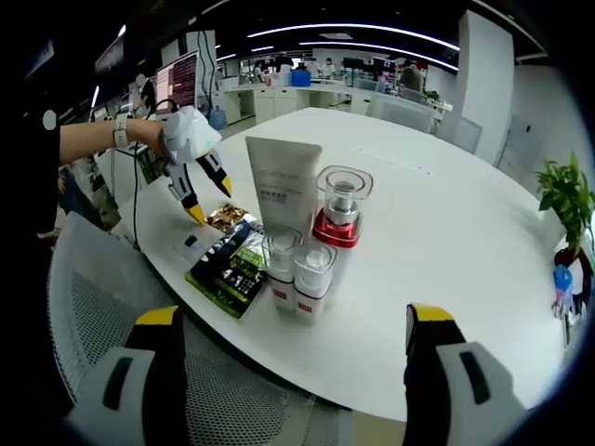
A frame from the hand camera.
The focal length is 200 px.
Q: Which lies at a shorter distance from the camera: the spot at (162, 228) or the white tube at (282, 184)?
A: the white tube at (282, 184)
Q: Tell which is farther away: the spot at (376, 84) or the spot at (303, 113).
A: the spot at (376, 84)
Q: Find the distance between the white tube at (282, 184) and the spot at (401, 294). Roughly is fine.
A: 22 cm
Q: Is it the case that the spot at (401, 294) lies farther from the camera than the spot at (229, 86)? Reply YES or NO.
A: NO
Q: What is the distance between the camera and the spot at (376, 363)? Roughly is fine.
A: 16 cm
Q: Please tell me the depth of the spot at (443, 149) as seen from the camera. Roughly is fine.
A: 66 cm
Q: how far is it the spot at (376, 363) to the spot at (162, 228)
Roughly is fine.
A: 43 cm
